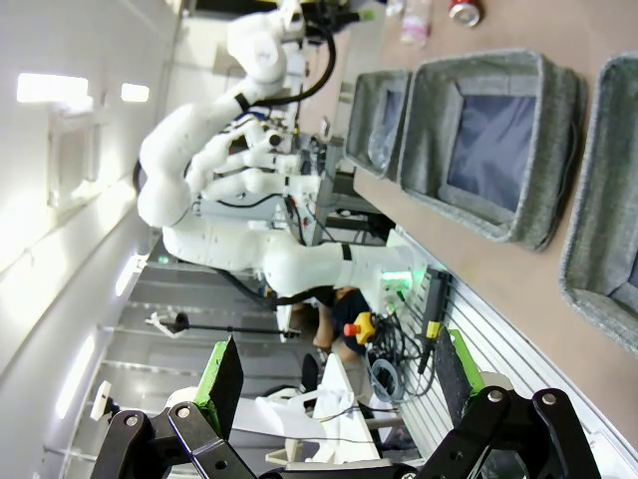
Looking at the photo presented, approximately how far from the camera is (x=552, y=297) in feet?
1.183

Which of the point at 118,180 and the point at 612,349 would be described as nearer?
the point at 612,349

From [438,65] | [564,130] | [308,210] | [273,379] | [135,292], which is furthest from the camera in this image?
[135,292]

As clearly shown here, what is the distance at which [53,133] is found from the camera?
202.5 cm

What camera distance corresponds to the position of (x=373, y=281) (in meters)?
0.937

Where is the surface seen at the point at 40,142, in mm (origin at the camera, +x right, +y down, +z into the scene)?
(-1836, -695, 1874)

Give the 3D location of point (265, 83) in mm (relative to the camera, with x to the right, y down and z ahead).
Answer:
(-118, -380, 793)

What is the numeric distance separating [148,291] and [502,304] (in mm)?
4260

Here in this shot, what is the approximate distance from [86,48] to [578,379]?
334.6cm

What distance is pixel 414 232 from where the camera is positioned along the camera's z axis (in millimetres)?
702

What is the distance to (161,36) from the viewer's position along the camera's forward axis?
4116mm

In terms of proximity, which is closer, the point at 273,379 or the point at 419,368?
the point at 419,368

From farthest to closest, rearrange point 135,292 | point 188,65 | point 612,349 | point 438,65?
1. point 188,65
2. point 135,292
3. point 438,65
4. point 612,349

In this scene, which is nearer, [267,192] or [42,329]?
[267,192]

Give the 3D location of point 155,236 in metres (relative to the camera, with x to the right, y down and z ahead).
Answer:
(-2.524, -0.170, 5.370)

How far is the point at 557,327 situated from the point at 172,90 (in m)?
5.882

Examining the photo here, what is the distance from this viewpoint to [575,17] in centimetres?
30.2

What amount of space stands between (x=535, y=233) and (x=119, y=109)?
156.14 inches

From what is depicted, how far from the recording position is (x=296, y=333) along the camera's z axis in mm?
1993

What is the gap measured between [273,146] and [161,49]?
3.842m

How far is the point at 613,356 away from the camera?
0.864 feet

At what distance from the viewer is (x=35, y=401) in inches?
74.45

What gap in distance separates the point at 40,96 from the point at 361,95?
218.3 centimetres
